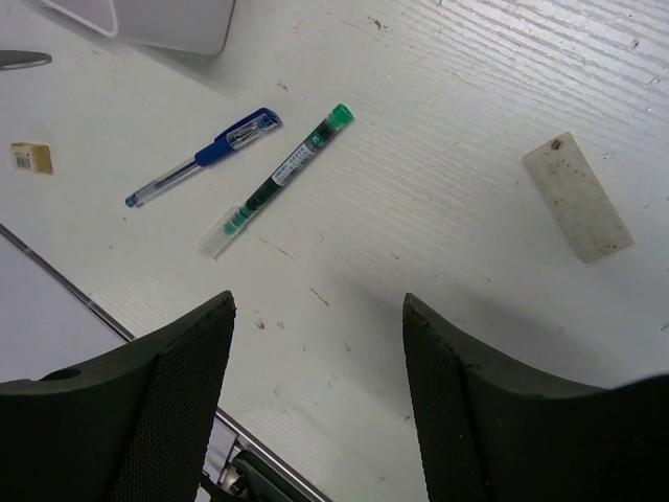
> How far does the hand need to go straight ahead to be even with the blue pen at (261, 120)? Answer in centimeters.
approximately 12.6 centimeters
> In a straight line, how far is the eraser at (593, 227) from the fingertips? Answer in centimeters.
approximately 12.1 centimeters
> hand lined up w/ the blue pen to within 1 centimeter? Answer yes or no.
no
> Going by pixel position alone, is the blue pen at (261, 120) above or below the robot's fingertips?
above
